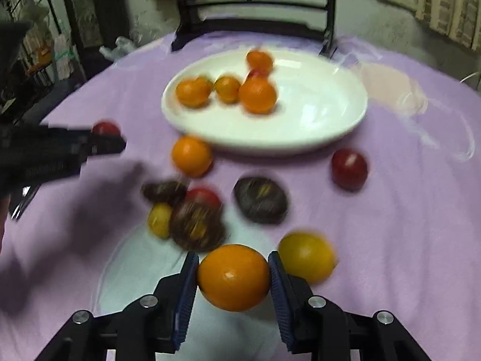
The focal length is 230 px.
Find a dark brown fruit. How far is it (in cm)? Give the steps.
Position in the image: (260, 197)
Edge pixels: (235, 200), (287, 200)
Size in the image = 287 − 235 = 52 px
Actual size ≈ 4.0 cm
Depth = focal length × actual size / size in the image = 230 × 4.0 / 52 = 17.7 cm
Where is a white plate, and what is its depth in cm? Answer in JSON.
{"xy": [321, 103], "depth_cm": 26.7}
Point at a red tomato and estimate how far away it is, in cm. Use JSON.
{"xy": [105, 127], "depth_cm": 17.5}
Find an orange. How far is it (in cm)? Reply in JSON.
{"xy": [233, 276], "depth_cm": 10.1}
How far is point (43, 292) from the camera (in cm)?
16.3
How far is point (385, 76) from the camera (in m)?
0.301
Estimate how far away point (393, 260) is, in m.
0.153
